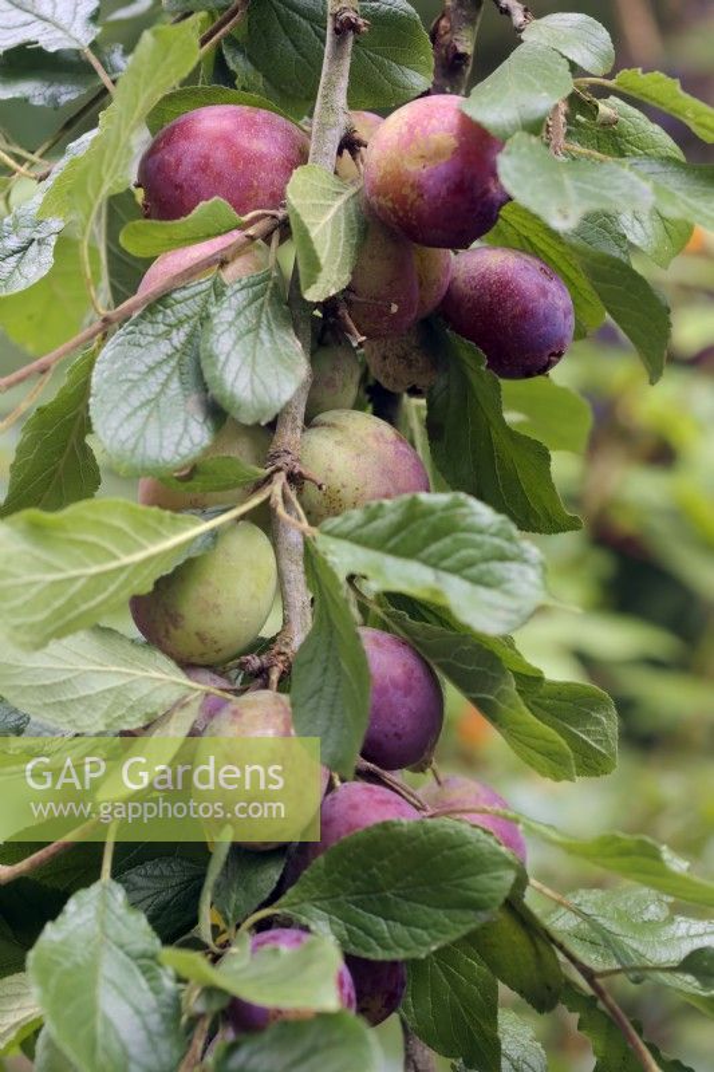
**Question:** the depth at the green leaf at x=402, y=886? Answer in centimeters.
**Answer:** The green leaf at x=402, y=886 sits about 52.0 cm away.

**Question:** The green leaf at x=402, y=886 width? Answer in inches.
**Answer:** Around 1.4 in across.

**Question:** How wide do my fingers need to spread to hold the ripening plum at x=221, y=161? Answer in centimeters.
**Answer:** Around 3.3 cm, I'd say.

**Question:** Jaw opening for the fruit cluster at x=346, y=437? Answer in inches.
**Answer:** The fruit cluster at x=346, y=437: about 4.6 in.

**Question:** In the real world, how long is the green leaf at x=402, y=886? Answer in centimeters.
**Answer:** Looks like 6.1 cm.

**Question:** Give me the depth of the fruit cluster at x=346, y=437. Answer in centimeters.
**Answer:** Its depth is about 58.1 cm.

